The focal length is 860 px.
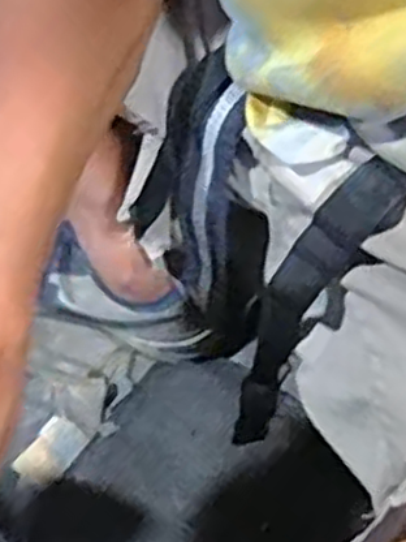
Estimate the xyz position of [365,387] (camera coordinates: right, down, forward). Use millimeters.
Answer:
(76, 54, 408)

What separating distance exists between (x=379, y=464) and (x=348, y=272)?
8.9 centimetres

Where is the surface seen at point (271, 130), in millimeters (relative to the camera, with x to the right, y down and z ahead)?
(31, -64, 389)

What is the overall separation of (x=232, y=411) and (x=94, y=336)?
0.13 m

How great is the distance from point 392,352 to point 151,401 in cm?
33.0

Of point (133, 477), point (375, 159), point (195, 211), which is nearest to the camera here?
point (375, 159)

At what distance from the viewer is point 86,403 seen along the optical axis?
2.236 ft

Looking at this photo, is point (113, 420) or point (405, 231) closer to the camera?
point (405, 231)

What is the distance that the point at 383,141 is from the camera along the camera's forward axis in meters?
0.34

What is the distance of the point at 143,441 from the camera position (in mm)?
669

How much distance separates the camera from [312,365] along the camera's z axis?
0.46 metres

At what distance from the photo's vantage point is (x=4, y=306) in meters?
0.40

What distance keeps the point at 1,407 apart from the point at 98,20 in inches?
7.10

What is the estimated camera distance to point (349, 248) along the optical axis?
37.7cm

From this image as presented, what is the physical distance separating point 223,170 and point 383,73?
6.37 inches

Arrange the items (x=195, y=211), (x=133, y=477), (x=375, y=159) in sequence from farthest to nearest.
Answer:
(x=133, y=477) → (x=195, y=211) → (x=375, y=159)

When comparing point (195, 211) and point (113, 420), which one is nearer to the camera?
point (195, 211)

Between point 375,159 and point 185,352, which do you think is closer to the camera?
point 375,159

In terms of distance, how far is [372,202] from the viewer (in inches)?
14.38

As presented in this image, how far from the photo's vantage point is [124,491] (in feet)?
2.13

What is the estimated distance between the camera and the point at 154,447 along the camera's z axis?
668 mm

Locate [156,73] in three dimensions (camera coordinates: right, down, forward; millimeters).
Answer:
(-26, -110, 475)

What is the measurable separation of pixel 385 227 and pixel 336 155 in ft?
0.13
